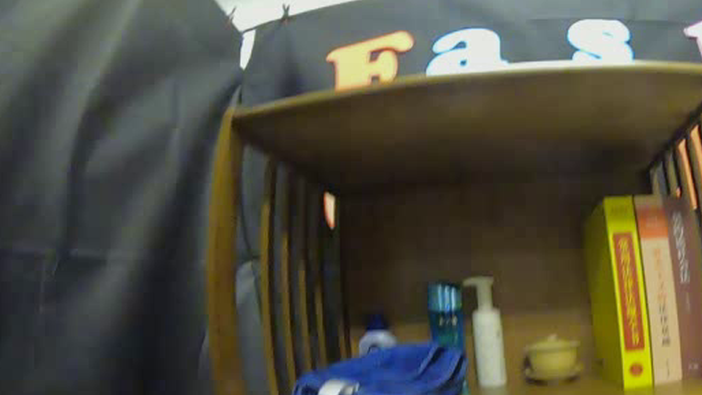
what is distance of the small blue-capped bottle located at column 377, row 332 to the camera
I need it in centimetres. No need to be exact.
69 cm
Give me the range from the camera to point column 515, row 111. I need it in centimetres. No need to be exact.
50 cm
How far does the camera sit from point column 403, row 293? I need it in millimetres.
740 mm
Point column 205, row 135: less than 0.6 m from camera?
nope
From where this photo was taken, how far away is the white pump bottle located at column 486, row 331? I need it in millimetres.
614 mm
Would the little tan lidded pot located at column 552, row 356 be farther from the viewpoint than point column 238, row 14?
nope
